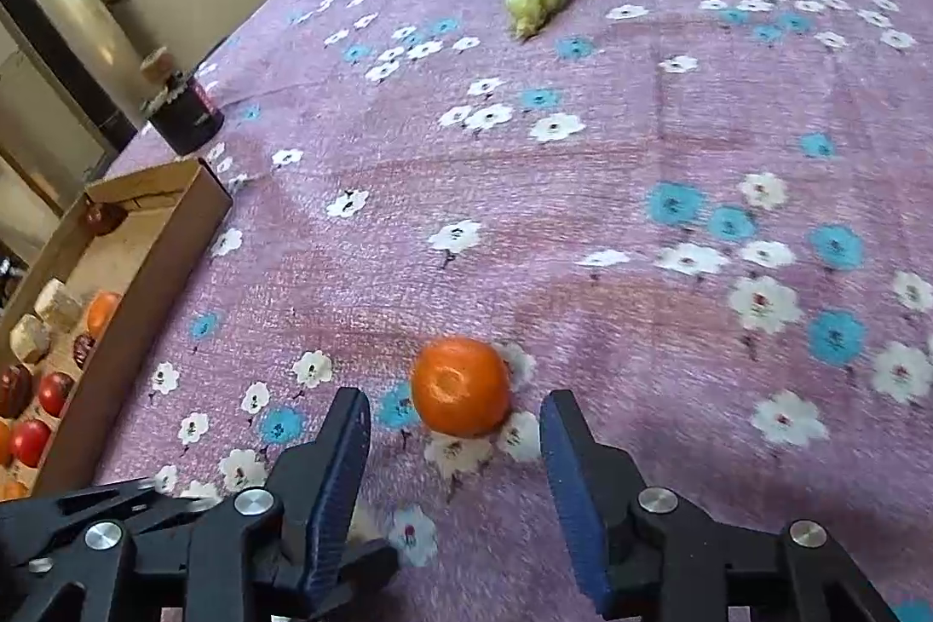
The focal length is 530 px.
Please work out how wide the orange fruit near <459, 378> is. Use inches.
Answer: ~1.3 inches
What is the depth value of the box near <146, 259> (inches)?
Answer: ~10.5 inches
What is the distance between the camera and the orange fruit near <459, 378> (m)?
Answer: ~0.168 meters
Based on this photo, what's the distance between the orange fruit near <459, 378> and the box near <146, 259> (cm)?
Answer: ~20.9 centimeters
